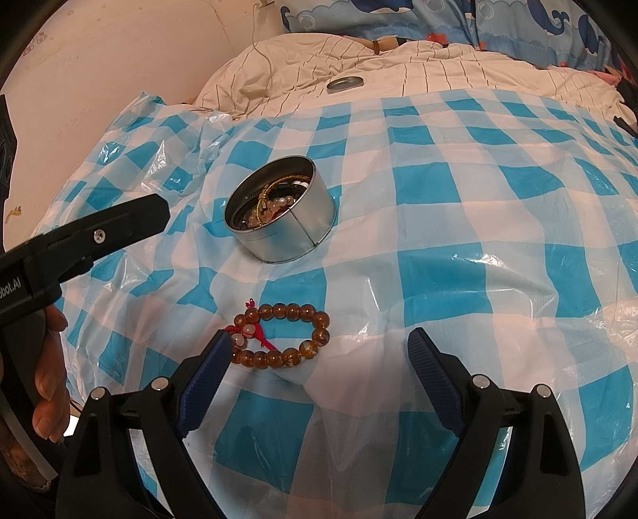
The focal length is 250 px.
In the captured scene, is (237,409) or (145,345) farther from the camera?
(145,345)

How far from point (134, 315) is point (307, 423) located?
234 millimetres

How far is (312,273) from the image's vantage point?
0.19 meters

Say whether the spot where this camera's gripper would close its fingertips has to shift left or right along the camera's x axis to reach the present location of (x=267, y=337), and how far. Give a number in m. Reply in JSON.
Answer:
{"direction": "left", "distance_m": 0.039}

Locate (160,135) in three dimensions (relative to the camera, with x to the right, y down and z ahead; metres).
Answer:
(-0.313, -0.257, 0.352)

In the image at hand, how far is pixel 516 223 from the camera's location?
0.440 feet

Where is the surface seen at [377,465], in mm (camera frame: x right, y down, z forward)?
(27, 91, 84)

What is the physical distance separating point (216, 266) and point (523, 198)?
0.945 feet

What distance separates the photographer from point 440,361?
82 mm

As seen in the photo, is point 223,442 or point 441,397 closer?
point 441,397

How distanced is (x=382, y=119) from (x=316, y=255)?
0.26 metres

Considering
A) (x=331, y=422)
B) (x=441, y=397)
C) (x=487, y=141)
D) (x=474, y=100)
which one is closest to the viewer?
(x=441, y=397)

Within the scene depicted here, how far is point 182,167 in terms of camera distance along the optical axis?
1.265 feet

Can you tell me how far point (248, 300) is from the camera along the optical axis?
0.656 ft

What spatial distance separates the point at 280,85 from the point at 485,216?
77.7cm

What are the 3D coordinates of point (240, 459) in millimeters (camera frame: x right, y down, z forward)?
(-47, 112, 105)

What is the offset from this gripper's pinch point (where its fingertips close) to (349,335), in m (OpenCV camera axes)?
(0.018, 0.007, 0.021)

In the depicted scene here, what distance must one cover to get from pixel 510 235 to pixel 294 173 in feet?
0.67

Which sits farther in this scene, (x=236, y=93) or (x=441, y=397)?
(x=236, y=93)

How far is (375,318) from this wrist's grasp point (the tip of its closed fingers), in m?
0.04

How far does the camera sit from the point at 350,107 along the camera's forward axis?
37.7 centimetres

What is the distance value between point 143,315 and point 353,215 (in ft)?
0.79

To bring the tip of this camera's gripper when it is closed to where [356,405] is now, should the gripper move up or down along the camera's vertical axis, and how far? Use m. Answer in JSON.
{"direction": "down", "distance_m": 0.033}

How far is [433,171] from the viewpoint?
0.20 m

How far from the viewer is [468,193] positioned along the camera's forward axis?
0.562 ft

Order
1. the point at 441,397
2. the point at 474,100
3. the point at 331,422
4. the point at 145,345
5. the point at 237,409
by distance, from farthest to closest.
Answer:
the point at 474,100, the point at 145,345, the point at 237,409, the point at 331,422, the point at 441,397

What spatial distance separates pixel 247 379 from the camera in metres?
0.15
